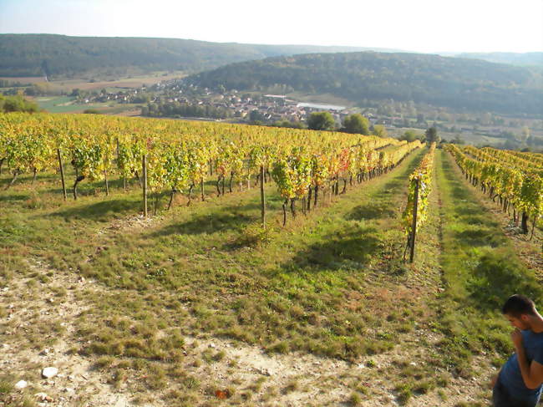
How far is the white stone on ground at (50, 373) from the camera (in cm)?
593.0
